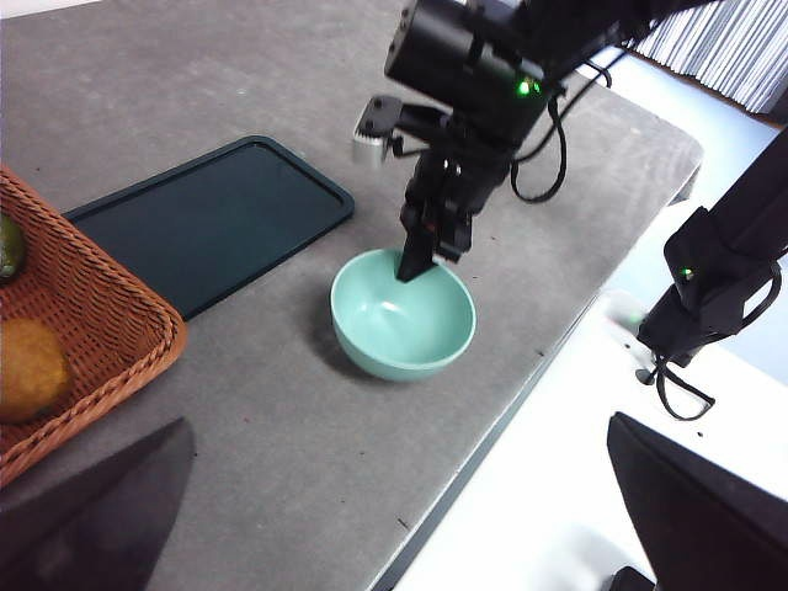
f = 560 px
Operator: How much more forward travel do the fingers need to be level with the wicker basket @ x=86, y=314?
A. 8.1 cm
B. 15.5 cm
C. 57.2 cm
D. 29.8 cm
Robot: D
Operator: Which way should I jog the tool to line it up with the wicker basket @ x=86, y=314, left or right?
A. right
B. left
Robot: B
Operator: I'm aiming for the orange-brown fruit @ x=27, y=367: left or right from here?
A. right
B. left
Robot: B
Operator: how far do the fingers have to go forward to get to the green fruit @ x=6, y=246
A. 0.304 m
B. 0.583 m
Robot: A
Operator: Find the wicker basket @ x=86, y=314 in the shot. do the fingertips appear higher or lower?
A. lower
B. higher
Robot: A
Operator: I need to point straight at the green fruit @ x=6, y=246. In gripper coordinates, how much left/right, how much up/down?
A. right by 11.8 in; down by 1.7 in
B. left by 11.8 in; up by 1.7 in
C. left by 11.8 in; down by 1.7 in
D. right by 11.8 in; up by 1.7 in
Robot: C
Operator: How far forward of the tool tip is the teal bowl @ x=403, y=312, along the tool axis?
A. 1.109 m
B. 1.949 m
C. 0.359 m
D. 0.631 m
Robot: C
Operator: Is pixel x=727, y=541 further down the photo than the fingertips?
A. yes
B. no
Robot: A
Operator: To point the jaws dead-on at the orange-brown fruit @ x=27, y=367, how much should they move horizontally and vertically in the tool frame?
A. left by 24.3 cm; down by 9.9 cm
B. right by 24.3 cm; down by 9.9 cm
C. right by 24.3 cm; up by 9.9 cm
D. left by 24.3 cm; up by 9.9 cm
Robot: A
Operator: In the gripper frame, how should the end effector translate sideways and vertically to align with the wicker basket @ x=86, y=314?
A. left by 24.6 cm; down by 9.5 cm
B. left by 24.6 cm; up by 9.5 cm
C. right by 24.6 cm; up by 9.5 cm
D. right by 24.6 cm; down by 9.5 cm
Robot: A
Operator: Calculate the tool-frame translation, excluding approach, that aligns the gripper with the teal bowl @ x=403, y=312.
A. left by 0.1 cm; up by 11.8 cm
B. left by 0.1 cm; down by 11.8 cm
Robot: B
